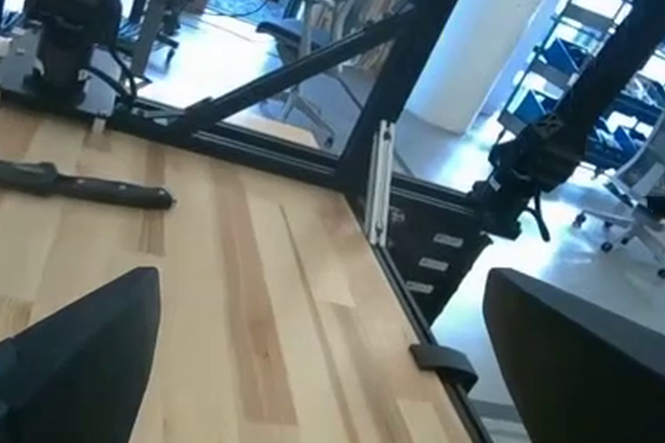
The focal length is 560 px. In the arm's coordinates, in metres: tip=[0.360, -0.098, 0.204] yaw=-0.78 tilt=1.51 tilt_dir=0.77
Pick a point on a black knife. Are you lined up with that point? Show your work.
Black knife: at (37, 179)
Going straight down, the gripper lands: below the image
Offset right in the image ≈ -0.162 m
Offset up in the image ≈ 0.342 m
Image right, in the arm's axes = (cos(yaw), sin(yaw)) = (cos(-0.78), sin(-0.78)) = (0.711, -0.703)
Image up, in the arm's axes = (-sin(yaw), cos(yaw)) = (0.703, 0.711)
Move = offset right × image right + offset up × image up = -0.162 × (0.711, -0.703) + 0.342 × (0.703, 0.711) = (0.125, 0.357) m
Goal = tip + move = (0.360, -0.098) + (0.125, 0.357) = (0.485, 0.259) m
Length of the move = √(0.125² + 0.357²) = 0.378 m
Lined up (within 0.02 m)? 0.378 ≥ 0.02, so no
